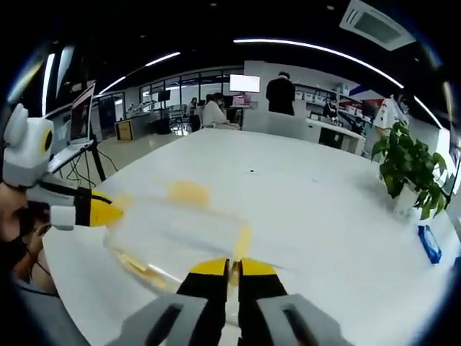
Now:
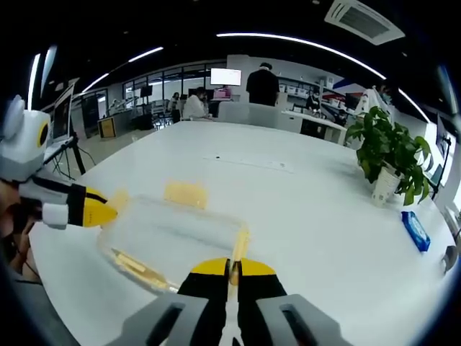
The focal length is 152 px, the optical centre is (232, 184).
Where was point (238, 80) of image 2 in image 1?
[257, 87]
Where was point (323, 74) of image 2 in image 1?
[339, 81]
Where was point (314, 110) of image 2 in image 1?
[332, 118]
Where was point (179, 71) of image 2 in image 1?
[196, 76]
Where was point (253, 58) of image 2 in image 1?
[270, 64]
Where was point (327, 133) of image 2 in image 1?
[344, 142]
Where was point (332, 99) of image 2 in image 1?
[348, 106]
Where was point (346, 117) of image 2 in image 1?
[363, 125]
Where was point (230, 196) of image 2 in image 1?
[270, 213]
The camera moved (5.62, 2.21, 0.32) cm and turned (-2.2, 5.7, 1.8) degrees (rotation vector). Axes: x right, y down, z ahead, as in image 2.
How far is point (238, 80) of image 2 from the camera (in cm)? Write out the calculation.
Same point in image 1: (257, 87)
Lens distortion: too large to triangulate
Estimated depth ≈ 243.7 cm
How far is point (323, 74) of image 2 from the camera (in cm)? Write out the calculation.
Same point in image 1: (339, 81)
Lens distortion: too large to triangulate
Estimated depth ≈ 300.3 cm
